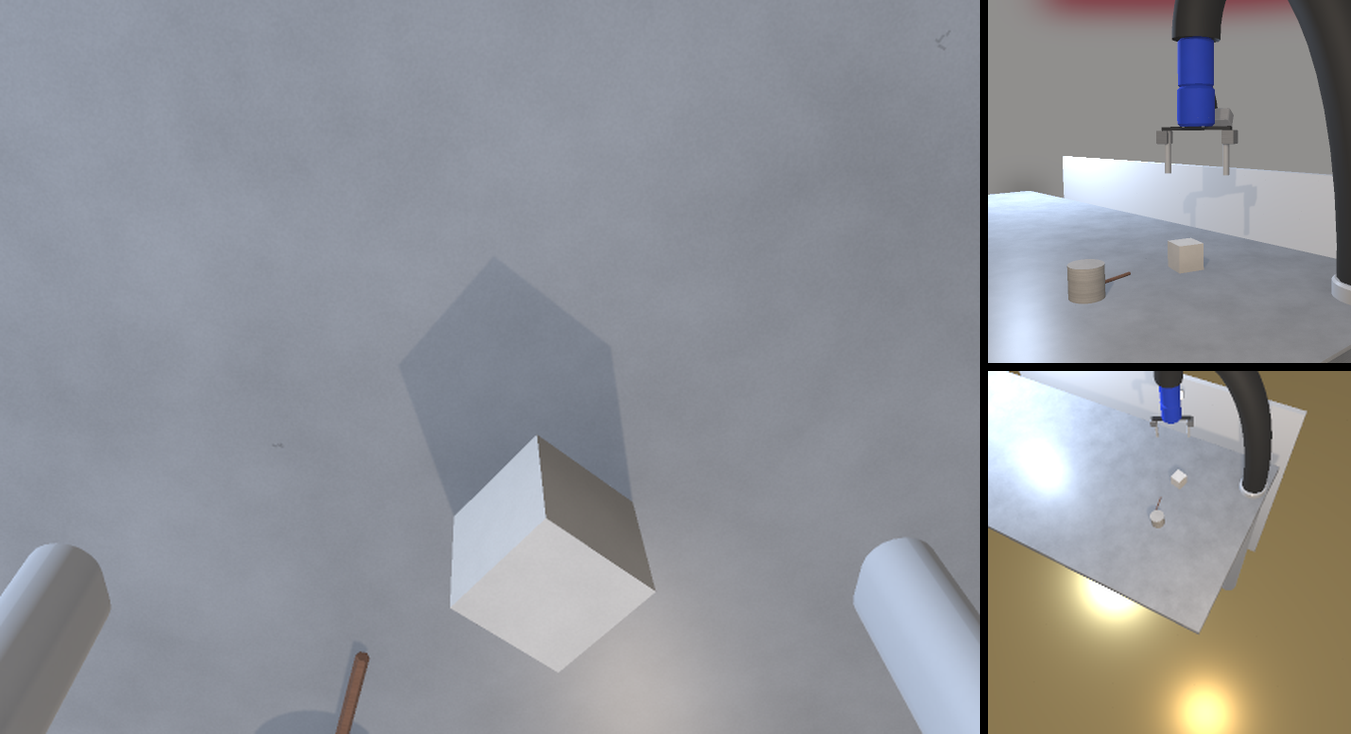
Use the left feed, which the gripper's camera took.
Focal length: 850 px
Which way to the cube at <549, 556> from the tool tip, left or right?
Right
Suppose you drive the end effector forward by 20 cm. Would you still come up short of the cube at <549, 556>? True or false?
False
